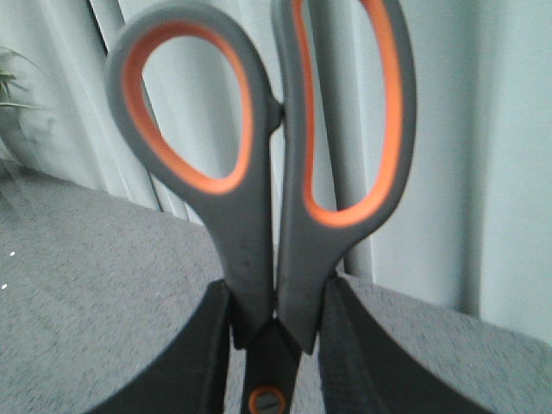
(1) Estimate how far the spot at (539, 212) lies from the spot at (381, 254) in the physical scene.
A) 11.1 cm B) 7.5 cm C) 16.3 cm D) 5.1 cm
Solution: C
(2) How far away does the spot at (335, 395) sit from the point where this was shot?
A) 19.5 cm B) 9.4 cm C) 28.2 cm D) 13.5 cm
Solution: B
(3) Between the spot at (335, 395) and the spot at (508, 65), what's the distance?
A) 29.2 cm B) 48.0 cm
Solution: A
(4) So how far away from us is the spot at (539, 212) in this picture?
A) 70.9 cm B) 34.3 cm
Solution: B
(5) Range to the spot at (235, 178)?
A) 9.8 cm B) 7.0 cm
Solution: A
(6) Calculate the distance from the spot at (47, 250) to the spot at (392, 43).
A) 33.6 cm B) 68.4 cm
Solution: B
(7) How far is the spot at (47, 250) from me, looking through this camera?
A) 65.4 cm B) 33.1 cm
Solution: A
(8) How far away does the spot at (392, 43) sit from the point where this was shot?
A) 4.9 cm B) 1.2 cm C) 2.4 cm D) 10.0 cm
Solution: D
